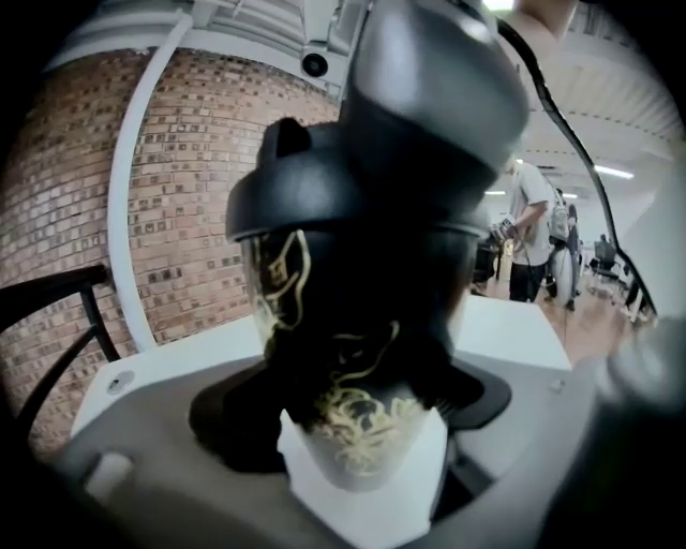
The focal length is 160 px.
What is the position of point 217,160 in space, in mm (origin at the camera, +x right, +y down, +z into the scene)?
(-724, -616, 636)

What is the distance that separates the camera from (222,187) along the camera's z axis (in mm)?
695

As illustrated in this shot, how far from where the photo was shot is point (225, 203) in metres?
0.73

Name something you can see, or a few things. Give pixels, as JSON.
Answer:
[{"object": "travel cup", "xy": [354, 355]}]

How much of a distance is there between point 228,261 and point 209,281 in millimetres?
154

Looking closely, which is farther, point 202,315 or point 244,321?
point 202,315

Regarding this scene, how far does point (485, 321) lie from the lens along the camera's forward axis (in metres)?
0.28

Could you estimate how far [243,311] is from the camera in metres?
0.87

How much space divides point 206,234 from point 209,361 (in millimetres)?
790

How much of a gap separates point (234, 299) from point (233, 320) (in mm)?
125

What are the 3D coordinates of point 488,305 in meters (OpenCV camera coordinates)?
(0.379, 0.091, 0.353)

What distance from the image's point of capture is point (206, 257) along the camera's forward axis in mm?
691

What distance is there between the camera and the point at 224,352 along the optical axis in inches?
8.72

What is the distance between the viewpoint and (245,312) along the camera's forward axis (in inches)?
34.51

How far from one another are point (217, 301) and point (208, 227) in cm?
40.7

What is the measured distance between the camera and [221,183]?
0.69m
